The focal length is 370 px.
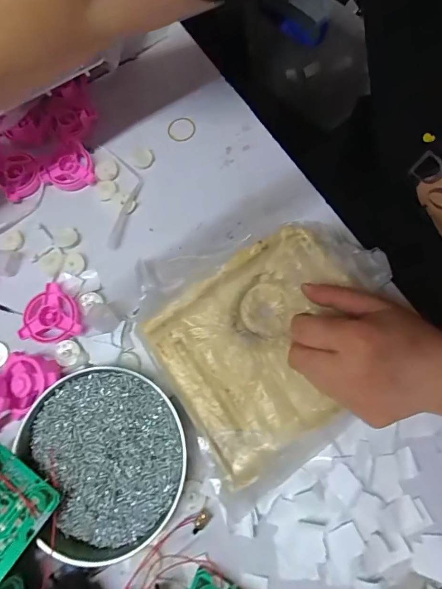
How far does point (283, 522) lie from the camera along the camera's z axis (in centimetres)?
32.2

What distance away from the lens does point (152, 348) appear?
32.4 centimetres

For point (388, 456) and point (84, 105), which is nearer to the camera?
point (388, 456)

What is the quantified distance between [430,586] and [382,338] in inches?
7.89

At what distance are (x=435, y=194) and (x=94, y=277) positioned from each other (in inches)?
11.61

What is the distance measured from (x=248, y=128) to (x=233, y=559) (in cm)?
39.3

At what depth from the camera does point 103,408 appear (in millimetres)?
323

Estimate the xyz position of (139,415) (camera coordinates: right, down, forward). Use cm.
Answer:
(-6.9, 9.9, 32.6)

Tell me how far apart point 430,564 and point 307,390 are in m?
0.15

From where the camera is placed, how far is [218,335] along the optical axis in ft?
1.07

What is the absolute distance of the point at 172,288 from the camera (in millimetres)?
348

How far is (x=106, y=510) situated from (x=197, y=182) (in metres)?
0.30

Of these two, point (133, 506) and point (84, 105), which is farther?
point (84, 105)

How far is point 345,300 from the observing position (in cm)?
29.8

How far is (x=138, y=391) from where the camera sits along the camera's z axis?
326 mm

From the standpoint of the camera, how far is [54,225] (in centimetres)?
37.0

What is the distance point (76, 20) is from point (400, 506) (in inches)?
17.38

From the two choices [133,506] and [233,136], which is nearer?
[133,506]

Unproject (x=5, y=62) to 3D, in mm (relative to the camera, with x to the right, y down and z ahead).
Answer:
(-147, -158, 233)

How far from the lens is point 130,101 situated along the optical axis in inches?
16.08

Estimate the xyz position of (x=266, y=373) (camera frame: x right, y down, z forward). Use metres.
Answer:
(0.037, 0.063, 0.320)
